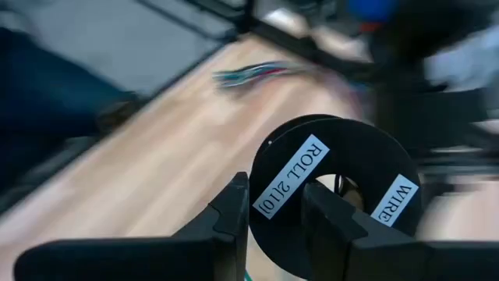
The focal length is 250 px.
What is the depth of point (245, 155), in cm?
45.6
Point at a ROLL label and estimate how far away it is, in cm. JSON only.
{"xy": [313, 151], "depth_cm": 10.7}
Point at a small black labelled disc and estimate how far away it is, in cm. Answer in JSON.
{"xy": [328, 147], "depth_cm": 10.7}
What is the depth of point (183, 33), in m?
1.876
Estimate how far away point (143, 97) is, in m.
0.479
